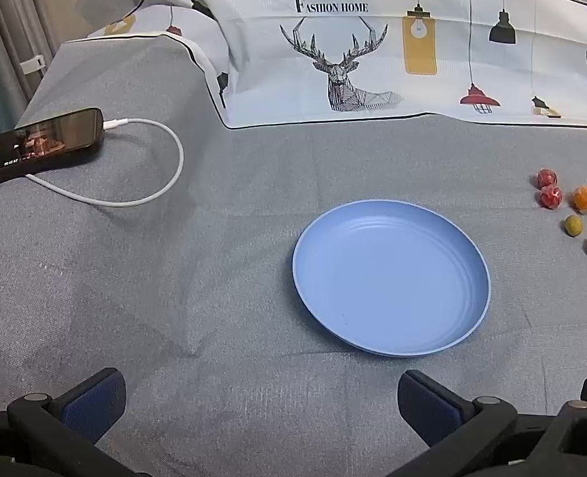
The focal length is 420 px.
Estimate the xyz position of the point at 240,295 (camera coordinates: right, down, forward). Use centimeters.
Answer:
(-5.1, 5.5, 40.0)

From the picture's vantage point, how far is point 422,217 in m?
0.45

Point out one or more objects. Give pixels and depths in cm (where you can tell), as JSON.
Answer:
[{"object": "empty light-blue plate", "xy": [391, 279], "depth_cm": 41.1}, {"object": "black phone", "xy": [23, 152], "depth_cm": 30.1}, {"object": "white charging cable", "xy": [181, 158]}]

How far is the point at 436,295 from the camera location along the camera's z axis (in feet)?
1.29

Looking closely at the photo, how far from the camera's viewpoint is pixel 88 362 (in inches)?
9.76

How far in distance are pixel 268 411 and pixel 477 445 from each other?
0.28m

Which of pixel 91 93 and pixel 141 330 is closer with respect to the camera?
pixel 141 330

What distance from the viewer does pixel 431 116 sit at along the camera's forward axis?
0.64m

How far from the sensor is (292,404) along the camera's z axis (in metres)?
0.33

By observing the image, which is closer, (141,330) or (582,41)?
(141,330)

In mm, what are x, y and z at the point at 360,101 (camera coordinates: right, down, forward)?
(112, -227, 664)

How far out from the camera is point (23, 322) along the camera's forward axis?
0.728 ft

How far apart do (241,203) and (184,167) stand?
8.3 cm

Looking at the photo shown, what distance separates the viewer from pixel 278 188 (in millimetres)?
524

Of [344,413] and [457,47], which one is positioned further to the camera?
[457,47]

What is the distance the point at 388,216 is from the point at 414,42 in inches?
15.93

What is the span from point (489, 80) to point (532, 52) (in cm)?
11.7

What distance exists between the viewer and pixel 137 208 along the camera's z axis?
346 millimetres
